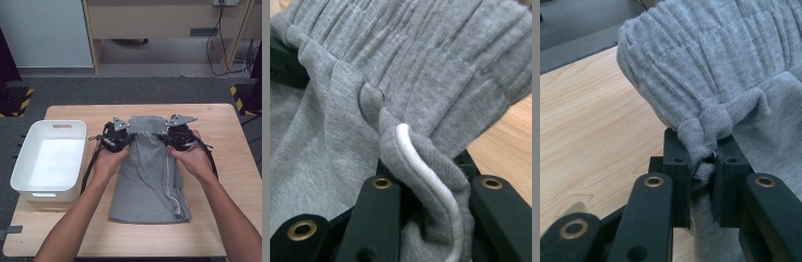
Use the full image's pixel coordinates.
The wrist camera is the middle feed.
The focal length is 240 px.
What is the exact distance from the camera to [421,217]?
7.8 centimetres

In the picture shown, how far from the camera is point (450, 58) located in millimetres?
79

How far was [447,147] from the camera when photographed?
0.265 ft

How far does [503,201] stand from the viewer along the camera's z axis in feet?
0.209

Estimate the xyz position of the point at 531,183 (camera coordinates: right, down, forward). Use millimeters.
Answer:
(120, 49, 217)

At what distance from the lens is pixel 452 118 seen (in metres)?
0.079

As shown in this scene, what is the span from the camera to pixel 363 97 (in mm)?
95

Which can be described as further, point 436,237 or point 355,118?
point 355,118

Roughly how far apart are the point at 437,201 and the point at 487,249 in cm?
1.8

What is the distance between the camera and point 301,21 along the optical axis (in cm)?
10.1

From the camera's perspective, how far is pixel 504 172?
0.222m

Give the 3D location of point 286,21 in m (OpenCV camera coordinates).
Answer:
(-0.050, -0.048, 0.102)

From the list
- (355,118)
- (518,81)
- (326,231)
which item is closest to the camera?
(326,231)

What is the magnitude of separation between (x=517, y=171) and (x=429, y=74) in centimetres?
18.3

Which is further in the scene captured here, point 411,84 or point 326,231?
point 411,84

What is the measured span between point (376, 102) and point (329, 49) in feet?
0.103

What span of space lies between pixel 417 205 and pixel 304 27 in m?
0.086
